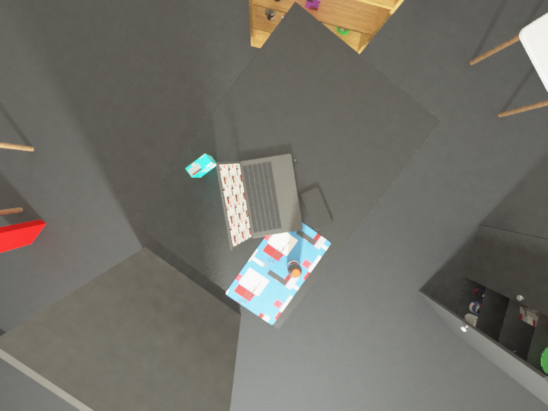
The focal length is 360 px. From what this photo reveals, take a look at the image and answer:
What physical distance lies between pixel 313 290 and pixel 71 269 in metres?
1.532

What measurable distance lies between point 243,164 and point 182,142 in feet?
3.170

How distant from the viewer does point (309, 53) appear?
1.386 meters

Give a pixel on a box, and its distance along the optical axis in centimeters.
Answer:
[201,166], 122.2 centimeters

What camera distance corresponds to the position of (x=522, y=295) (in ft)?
6.112

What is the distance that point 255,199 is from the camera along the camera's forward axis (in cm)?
140.5

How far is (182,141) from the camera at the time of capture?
2.218 meters

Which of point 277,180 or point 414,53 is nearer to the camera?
point 277,180

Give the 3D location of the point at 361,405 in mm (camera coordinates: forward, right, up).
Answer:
(2405, 585, -1337)

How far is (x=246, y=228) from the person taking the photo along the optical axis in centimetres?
137.0

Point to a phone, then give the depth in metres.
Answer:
[316, 208], 1.426 metres

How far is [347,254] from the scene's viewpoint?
7.615 feet

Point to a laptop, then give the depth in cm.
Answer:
(259, 198), 140.6 cm

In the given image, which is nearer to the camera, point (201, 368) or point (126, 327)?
point (126, 327)

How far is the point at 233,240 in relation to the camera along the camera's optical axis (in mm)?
1255

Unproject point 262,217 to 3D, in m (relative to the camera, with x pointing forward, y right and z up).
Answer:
(1.412, -0.047, -0.047)

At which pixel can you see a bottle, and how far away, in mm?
(294, 268), 1348 mm

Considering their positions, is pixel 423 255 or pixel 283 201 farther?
pixel 423 255

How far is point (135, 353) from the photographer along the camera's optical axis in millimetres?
1303

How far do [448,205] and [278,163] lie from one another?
1.457 meters

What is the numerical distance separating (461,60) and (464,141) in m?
0.504
